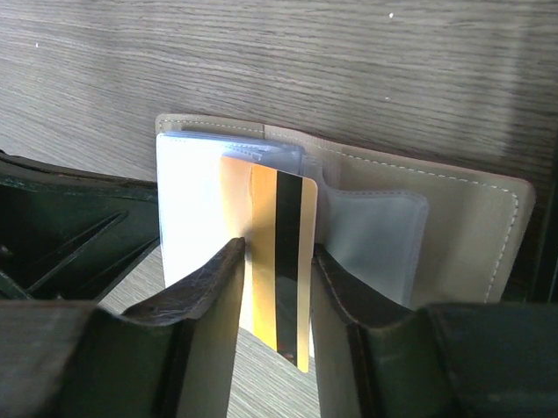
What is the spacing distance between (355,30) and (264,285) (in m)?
0.106

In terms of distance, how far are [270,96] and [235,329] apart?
0.309 ft

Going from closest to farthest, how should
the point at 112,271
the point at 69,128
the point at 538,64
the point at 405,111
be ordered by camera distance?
1. the point at 538,64
2. the point at 405,111
3. the point at 112,271
4. the point at 69,128

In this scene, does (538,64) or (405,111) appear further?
(405,111)

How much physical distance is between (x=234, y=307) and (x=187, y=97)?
10.6 cm

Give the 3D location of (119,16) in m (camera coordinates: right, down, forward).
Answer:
(-0.084, -0.102, 0.180)

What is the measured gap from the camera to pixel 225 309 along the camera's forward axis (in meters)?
0.103

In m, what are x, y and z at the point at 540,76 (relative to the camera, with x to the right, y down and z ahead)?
(0.073, -0.037, 0.094)

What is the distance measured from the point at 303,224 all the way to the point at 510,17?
8.8cm

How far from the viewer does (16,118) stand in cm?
28.2

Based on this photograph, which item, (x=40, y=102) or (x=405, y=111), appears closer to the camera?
(x=405, y=111)

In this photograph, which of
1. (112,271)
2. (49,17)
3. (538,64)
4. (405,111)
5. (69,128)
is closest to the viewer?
(538,64)

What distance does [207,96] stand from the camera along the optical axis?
16.2 cm

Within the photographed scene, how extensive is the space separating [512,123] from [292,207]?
0.246 ft

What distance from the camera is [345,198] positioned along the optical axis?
5.11 inches

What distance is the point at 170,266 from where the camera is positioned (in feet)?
0.556

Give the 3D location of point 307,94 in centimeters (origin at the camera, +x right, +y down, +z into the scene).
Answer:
(1.1, -4.5, 13.4)

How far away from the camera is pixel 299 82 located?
135 millimetres

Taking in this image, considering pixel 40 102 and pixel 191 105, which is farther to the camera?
pixel 40 102

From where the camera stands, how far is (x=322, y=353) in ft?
0.332

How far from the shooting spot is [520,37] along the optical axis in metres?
0.094

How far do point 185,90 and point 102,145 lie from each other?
3.54 inches

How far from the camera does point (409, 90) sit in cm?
11.4
